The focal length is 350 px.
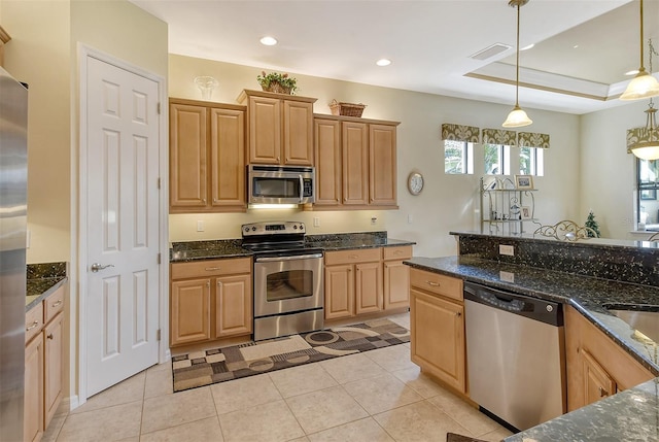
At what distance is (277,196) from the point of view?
385cm

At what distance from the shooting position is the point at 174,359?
3172 millimetres

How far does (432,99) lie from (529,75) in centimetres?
135

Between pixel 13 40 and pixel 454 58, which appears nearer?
pixel 13 40

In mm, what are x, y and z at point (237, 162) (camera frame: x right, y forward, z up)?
(-964, 3686, 614)

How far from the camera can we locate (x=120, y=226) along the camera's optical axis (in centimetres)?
270

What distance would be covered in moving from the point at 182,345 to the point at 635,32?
5.60 meters

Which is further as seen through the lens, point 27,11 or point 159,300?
point 159,300

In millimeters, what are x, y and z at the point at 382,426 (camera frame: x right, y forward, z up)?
(333, 2215, -1288)

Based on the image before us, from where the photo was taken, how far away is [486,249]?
2916mm

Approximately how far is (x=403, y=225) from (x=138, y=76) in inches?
141

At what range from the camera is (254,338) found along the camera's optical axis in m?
3.53

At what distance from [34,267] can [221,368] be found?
1.55 m

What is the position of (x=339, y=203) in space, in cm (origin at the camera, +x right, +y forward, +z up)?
(12, 425, 21)

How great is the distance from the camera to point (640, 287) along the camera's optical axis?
1916 mm

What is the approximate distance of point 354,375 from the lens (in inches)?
113

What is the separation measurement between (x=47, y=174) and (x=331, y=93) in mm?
3212

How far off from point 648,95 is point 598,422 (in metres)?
2.73

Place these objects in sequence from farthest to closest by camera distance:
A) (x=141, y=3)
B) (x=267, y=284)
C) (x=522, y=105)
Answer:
(x=522, y=105) > (x=267, y=284) > (x=141, y=3)

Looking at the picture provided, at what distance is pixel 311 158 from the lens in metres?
4.01

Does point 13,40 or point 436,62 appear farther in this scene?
point 436,62

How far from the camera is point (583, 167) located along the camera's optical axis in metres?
6.50

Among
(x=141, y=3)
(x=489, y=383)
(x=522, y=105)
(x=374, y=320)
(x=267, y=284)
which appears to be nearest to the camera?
(x=489, y=383)
